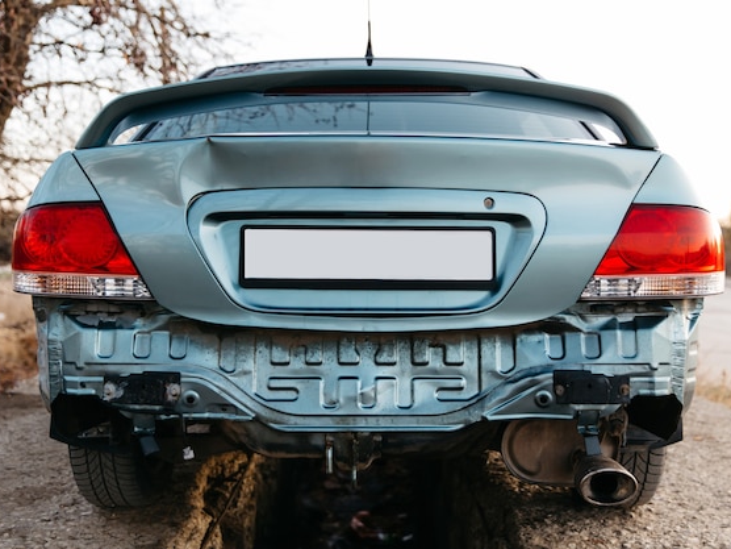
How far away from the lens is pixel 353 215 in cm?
184

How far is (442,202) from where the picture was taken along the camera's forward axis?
182 centimetres

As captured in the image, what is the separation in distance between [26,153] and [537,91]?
5.55 metres

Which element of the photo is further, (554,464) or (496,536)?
(496,536)

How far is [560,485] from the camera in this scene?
2116mm

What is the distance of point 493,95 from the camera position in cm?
213

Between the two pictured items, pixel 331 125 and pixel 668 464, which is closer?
pixel 331 125

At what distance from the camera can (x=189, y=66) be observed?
6.92 meters

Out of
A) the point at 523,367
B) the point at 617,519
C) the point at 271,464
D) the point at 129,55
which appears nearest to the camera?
the point at 523,367

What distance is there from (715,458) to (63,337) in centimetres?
312

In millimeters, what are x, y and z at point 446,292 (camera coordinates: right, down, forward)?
(215, 49, 1844)

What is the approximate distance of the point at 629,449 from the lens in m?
2.02

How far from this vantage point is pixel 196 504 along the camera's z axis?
277 centimetres

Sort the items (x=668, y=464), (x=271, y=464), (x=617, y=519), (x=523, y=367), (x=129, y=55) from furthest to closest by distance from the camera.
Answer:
(x=129, y=55), (x=271, y=464), (x=668, y=464), (x=617, y=519), (x=523, y=367)

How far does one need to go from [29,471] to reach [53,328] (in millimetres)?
1702

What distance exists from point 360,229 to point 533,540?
1.34 m

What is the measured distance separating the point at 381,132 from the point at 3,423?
348 centimetres

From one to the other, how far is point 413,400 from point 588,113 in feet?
3.40

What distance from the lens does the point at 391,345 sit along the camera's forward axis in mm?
1856

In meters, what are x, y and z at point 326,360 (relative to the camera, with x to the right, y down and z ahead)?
(-0.10, 0.23, 1.85)

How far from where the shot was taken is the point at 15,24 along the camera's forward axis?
5.67 metres

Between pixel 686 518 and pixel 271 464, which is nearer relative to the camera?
pixel 686 518

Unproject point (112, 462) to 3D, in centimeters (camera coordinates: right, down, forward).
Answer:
(-87, 65, 239)
